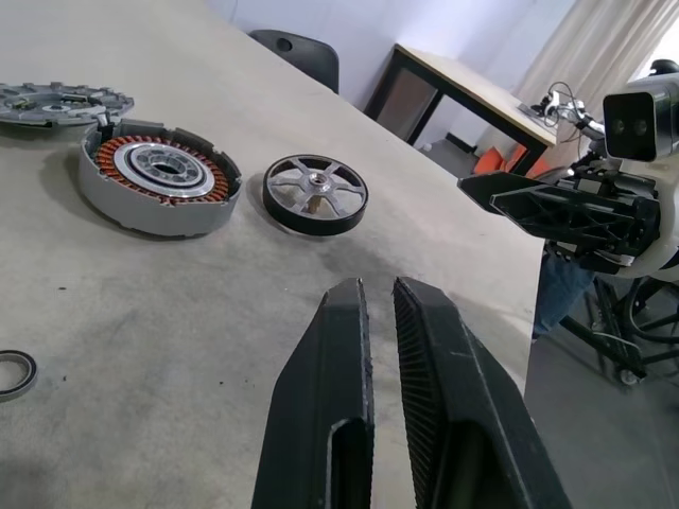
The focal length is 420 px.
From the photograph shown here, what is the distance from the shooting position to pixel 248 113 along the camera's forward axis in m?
0.42

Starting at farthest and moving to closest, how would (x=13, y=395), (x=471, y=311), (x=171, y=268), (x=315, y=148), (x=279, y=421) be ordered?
(x=315, y=148)
(x=471, y=311)
(x=171, y=268)
(x=13, y=395)
(x=279, y=421)

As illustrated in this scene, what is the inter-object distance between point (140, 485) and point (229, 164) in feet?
0.63

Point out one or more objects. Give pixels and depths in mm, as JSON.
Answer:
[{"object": "housing", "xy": [159, 175], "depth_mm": 232}]

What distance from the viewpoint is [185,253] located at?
0.22 meters

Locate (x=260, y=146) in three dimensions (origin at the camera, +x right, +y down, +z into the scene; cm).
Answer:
(-7.3, -9.8, 37.1)

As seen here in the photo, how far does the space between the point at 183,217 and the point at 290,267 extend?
68 mm

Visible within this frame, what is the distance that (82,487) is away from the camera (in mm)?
127

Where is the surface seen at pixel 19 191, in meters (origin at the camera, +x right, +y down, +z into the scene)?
(-0.160, -0.032, 0.202)

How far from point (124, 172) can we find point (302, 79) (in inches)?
17.39

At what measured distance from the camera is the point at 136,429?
0.477 feet

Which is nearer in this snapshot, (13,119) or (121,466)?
(121,466)

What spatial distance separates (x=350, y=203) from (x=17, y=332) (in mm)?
228

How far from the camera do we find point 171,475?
14.0cm

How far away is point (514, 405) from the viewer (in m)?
0.06

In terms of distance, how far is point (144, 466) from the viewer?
0.14 m

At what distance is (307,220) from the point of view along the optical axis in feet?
0.92

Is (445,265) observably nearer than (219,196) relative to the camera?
No
